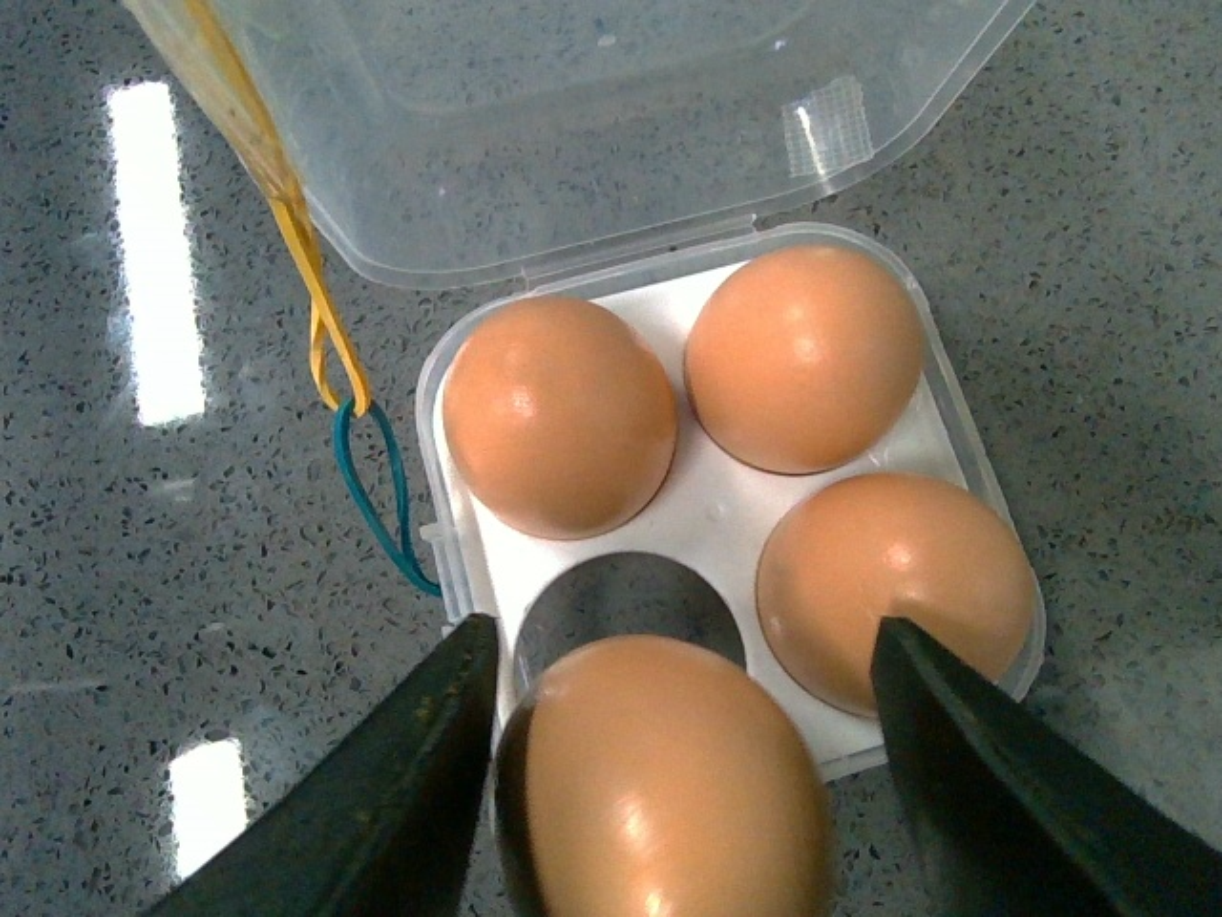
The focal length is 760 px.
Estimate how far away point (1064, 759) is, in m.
0.071
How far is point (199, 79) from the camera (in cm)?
7.5
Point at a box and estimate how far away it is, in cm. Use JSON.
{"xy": [716, 512], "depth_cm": 14.3}
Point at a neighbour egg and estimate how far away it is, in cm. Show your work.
Location: (896, 591)
Opposite edges: (760, 627), (1022, 550)
Size in pixels = √((1022 - 760)² + (627 - 550)²) = 273 px
True size ≈ 4.4 cm
Depth = focal length × true size / size in pixels = 760 × 4.4 / 273 = 12.2 cm
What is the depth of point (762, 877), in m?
0.072
